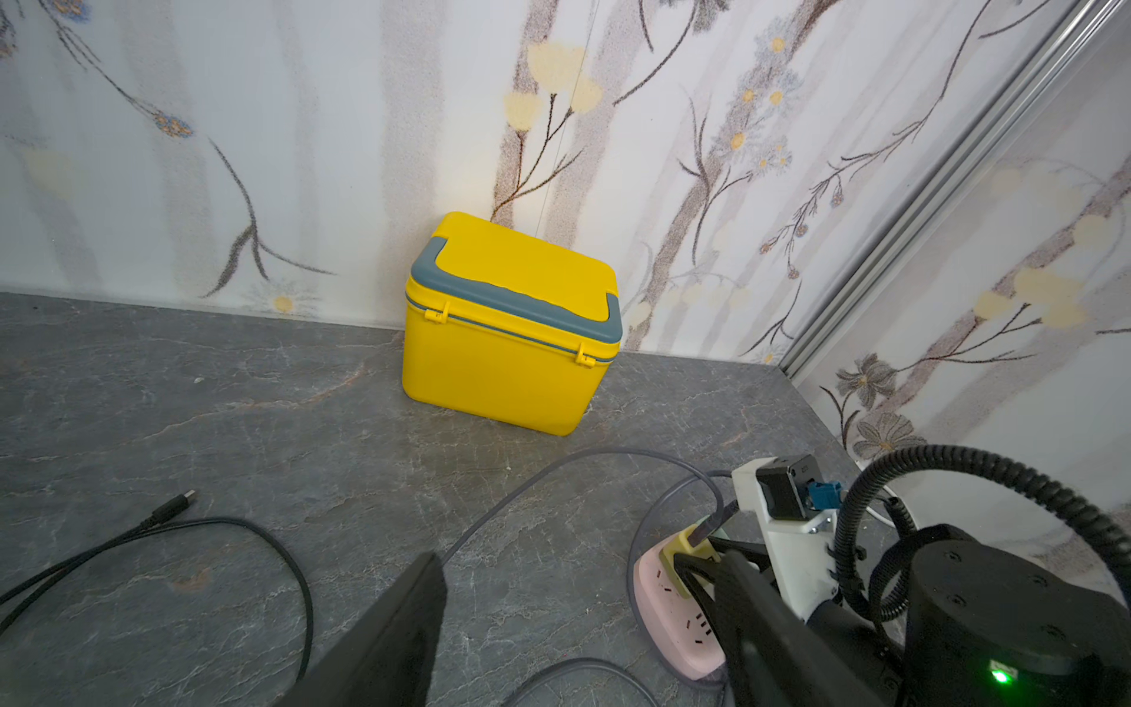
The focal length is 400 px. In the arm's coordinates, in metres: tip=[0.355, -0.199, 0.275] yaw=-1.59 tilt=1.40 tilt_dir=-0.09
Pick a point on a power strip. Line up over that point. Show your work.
Power strip: pixel (667, 606)
Spot straight below the gripper: below the image
Gap right in the image ≈ 0.171 m
Gap up in the image ≈ 0.099 m
Image right, in the arm's axes = (cos(yaw), sin(yaw)) = (cos(-1.59), sin(-1.59)) = (-0.019, -1.000)
Image up, in the arm's axes = (-sin(yaw), cos(yaw)) = (1.000, -0.019)
Move = gap right × image right + gap up × image up = 0.171 × (-0.019, -1.000) + 0.099 × (1.000, -0.019) = (0.096, -0.173) m
New position = tip + move = (0.355, -0.199) + (0.096, -0.173) = (0.451, -0.372) m
Length of the move = √(0.096² + (-0.173)²) = 0.198 m
Lined up before the move (within 0.02 m)? 0.198 ≥ 0.02, so no
